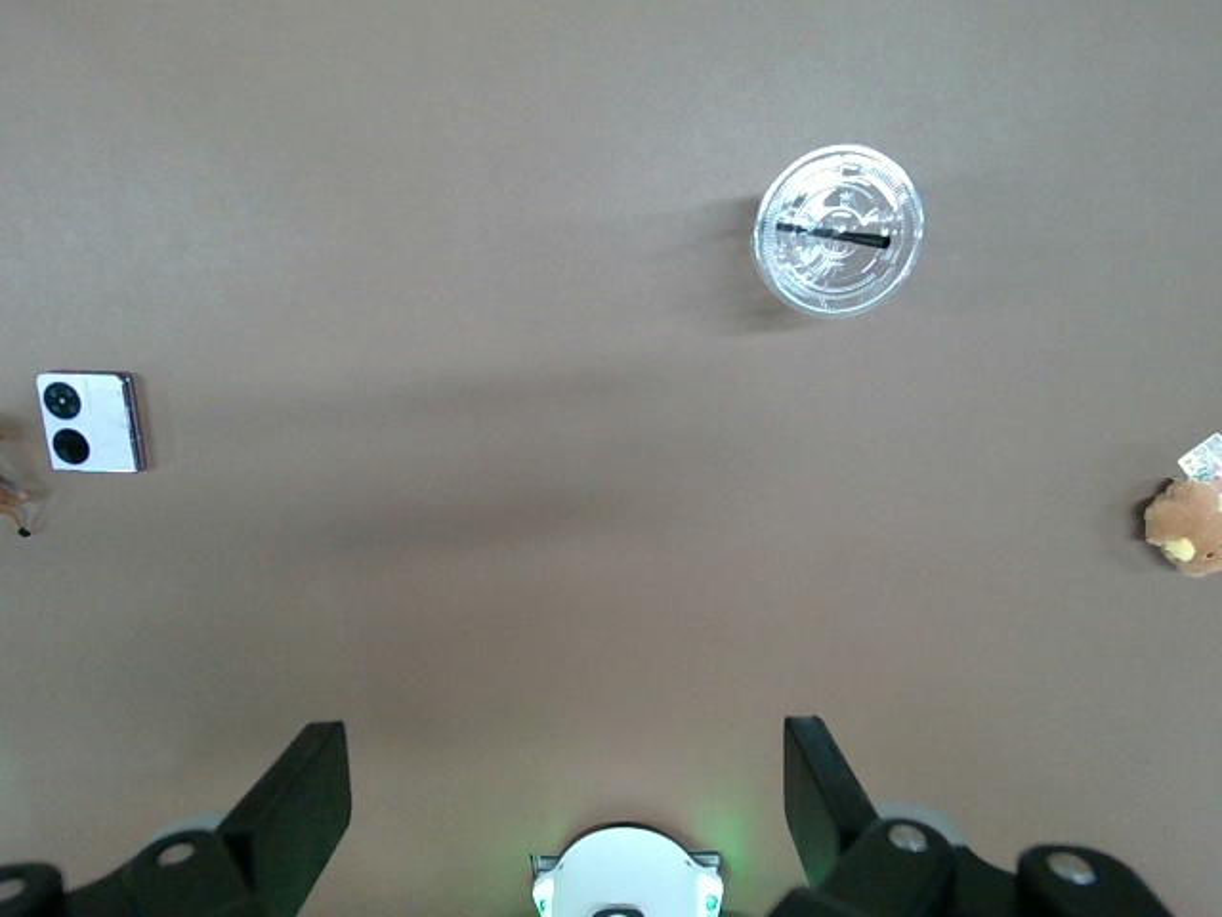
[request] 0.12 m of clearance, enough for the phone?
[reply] yes
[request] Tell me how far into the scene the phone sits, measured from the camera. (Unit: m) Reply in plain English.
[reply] From the viewpoint of this photo, the phone is 0.616 m away.
